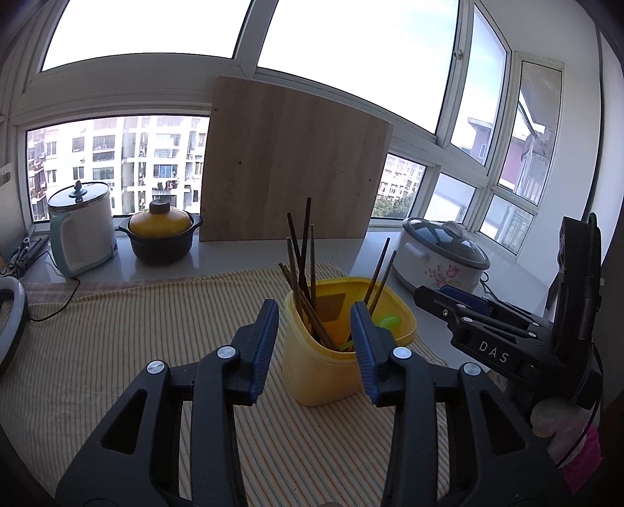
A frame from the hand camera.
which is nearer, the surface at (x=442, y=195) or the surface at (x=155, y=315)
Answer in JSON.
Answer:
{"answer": "surface at (x=155, y=315)"}
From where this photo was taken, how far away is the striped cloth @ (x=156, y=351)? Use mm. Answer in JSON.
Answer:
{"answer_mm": 265}
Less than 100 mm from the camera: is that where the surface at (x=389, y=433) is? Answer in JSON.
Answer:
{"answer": false}
